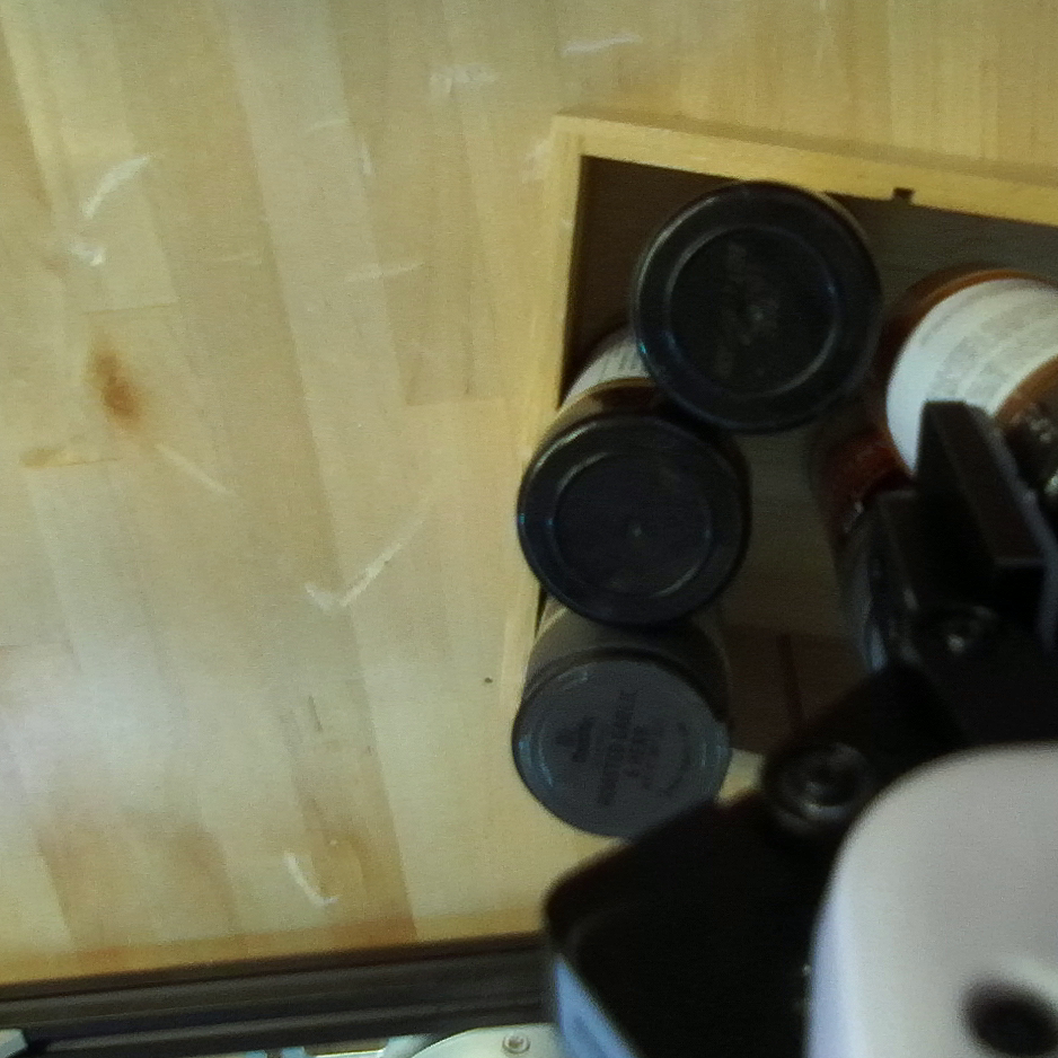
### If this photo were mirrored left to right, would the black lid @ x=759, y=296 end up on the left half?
Yes.

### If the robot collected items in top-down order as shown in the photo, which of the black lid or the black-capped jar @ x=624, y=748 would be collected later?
The black-capped jar.

